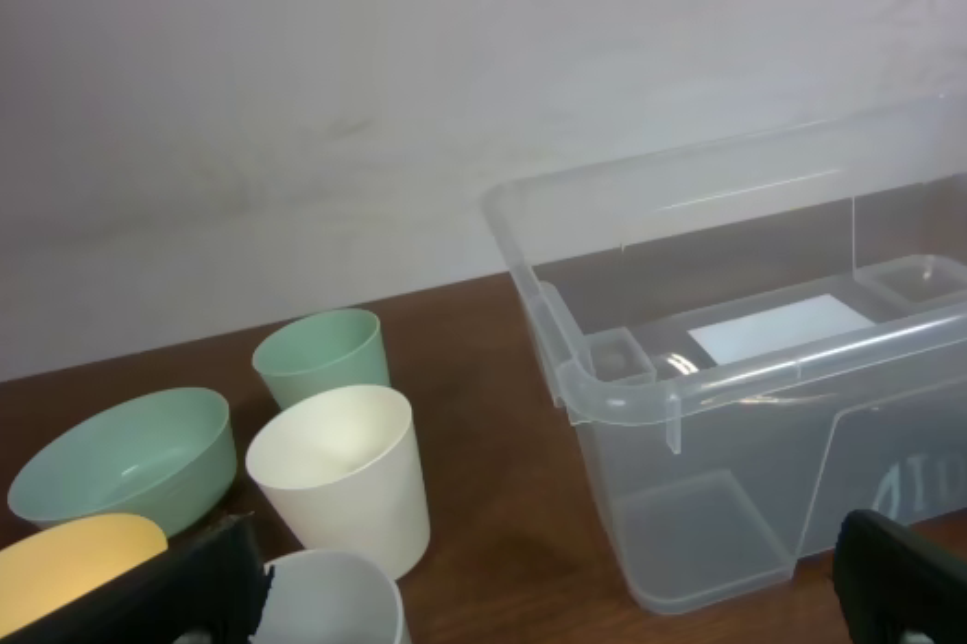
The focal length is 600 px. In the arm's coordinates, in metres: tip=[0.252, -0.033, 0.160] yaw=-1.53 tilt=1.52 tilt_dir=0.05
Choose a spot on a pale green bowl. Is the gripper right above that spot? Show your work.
Pale green bowl: at (144, 462)
Spot straight below the gripper: below the image
Gap right in the image ~ -0.312 m
Gap up in the image ~ 0.250 m
Image right, in the arm's axes = (cos(yaw), sin(yaw)) = (cos(-1.53), sin(-1.53)) = (0.041, -0.999)
Image up, in the arm's axes = (-sin(yaw), cos(yaw)) = (0.999, 0.041)
Move = gap right * image right + gap up * image up = -0.312 * (0.041, -0.999) + 0.250 * (0.999, 0.041) = (0.237, 0.322) m
Goal = tip + move = (0.252, -0.033) + (0.237, 0.322) = (0.489, 0.289) m
Length of the move = sqrt(0.237**2 + 0.322**2) = 0.400 m
Lined up (within 0.02 m)? 0.400 >= 0.02, so no
